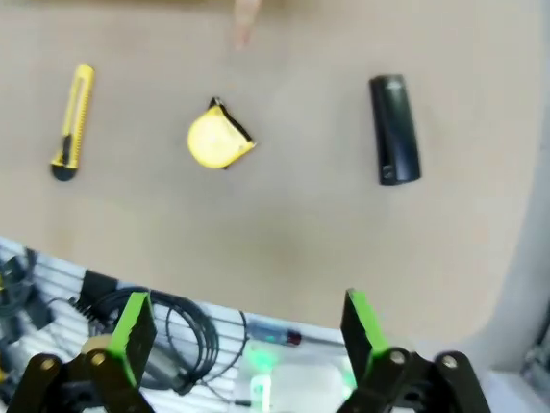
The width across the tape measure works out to six centimetres.
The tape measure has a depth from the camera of thirty-six centimetres.
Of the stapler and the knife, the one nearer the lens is the stapler.
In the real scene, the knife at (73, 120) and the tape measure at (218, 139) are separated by nineteen centimetres, point to point.
